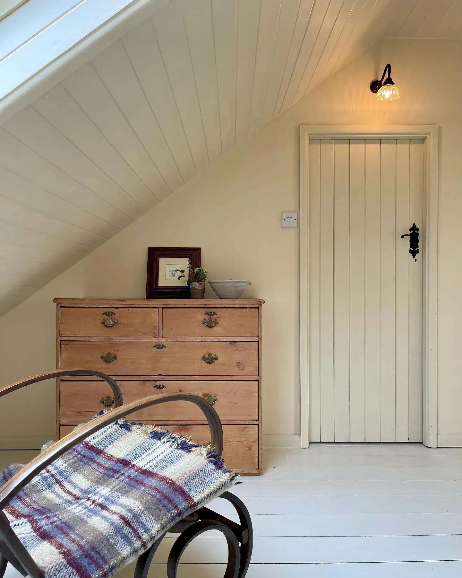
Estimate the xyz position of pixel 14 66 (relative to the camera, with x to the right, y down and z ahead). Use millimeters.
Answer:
(-474, -487, 916)

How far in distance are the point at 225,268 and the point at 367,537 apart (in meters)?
1.60

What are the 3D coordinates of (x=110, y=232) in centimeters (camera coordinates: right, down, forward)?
(-72, -34, 247)

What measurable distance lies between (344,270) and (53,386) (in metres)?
1.99

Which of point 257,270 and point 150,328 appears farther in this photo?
point 257,270

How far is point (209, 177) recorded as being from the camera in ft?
8.70

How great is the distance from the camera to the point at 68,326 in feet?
7.28

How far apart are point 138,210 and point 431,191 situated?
5.98 ft

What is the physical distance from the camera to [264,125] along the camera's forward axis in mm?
2654

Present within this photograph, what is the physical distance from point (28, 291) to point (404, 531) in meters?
2.27

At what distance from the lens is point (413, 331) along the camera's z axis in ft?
8.90

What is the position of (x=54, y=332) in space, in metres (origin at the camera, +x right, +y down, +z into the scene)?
(-1.10, 0.27, 2.60)

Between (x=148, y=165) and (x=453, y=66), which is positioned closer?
(x=148, y=165)

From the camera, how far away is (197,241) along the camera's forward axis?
266 cm

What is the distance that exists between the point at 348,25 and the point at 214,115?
866 mm

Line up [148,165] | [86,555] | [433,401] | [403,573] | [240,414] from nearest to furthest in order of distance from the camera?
[86,555] → [403,573] → [148,165] → [240,414] → [433,401]

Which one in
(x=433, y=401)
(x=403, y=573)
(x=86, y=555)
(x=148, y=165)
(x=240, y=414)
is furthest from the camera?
(x=433, y=401)

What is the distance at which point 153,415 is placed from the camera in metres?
2.22

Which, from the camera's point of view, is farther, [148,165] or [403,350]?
[403,350]

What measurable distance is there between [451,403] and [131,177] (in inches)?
92.9

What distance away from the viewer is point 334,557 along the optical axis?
1542 mm

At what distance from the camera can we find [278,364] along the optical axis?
2.66 metres

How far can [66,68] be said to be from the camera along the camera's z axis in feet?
3.12
